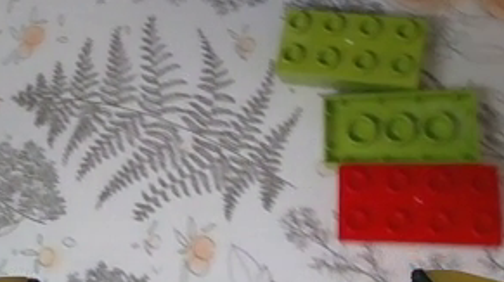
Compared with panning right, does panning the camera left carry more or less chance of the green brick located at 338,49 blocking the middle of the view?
less
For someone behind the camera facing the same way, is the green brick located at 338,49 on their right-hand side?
yes
